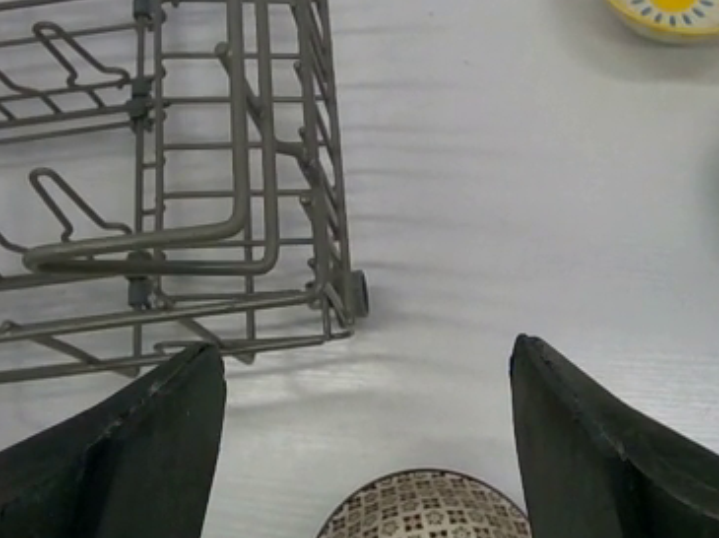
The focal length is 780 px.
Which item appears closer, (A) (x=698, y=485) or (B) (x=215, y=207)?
(A) (x=698, y=485)

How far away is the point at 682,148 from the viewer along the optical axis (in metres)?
0.450

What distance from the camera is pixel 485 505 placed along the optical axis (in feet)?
1.218

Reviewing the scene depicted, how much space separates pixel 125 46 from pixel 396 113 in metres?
0.173

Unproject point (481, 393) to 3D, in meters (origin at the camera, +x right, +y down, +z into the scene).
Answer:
(0.068, 0.068, 0.429)

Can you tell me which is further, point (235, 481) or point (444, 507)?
point (235, 481)

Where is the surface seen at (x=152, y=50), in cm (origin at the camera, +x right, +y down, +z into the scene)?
(-12.7, -13.5, 48.4)

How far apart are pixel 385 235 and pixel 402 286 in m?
0.033

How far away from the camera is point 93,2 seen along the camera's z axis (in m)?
0.495

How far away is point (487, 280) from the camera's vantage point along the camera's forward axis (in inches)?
17.53

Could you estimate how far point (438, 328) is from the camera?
442 millimetres

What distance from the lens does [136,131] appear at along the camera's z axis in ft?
1.502

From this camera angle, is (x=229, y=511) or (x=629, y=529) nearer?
(x=629, y=529)

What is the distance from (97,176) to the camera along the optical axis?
0.464 metres

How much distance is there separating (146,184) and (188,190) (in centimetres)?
2.6

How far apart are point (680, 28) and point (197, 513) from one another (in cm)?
39.7

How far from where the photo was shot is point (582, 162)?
17.97 inches

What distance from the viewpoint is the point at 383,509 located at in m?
0.385

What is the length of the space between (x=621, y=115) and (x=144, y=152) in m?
0.286

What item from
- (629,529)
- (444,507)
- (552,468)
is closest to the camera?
(629,529)

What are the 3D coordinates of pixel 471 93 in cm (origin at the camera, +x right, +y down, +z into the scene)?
(7.0, -10.8, 47.7)

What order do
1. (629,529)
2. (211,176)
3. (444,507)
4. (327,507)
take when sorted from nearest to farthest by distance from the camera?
(629,529) → (444,507) → (327,507) → (211,176)

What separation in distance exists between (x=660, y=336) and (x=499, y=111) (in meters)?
0.164
